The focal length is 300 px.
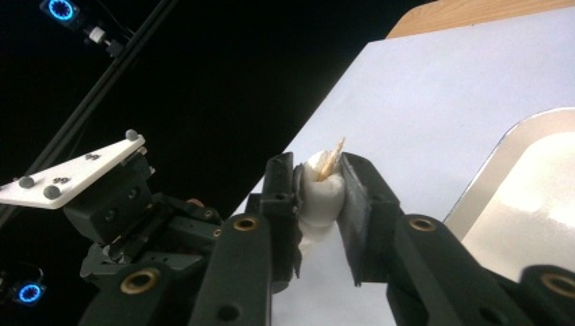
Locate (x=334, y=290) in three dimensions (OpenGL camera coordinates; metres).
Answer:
(0.043, -0.115, -0.267)

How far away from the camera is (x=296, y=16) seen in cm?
103.7

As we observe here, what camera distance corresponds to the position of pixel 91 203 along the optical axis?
0.531 ft

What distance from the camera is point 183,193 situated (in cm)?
107.7

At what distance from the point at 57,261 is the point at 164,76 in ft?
2.28

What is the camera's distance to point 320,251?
0.31m

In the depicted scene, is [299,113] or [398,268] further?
[299,113]

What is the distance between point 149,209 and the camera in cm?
19.9

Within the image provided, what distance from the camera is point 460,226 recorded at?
0.21 m

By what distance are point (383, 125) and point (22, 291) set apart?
1209 mm

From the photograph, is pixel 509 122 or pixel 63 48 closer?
pixel 509 122

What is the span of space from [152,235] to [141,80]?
2.952 feet

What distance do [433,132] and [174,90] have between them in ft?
2.90

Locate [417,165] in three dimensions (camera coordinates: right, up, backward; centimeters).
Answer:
(12.4, -0.2, -28.0)

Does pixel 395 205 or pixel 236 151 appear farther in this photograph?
pixel 236 151

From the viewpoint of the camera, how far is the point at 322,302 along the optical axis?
26.8 centimetres

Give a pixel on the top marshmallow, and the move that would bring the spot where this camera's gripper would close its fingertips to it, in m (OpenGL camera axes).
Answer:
(320, 194), offset (0.002, -0.004, 0.015)

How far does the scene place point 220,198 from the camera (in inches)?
44.32
